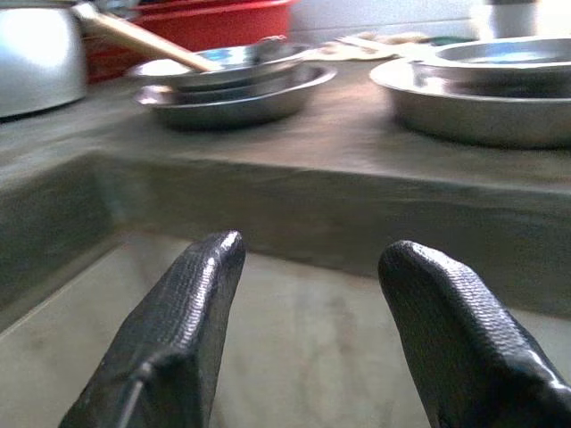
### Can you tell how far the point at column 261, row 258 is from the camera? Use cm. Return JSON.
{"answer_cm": 27.7}

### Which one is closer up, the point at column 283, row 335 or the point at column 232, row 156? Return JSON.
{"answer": "point at column 232, row 156"}

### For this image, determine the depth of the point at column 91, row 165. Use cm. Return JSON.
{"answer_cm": 30.2}

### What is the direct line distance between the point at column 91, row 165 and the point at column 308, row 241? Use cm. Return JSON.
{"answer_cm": 19.7}

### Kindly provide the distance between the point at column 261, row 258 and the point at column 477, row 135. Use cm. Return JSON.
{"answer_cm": 16.7}

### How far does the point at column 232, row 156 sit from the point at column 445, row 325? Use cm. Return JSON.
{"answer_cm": 20.7}

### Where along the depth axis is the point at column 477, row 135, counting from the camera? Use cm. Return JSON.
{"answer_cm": 21.8}

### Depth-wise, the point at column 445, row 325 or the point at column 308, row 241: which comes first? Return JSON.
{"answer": "point at column 445, row 325"}

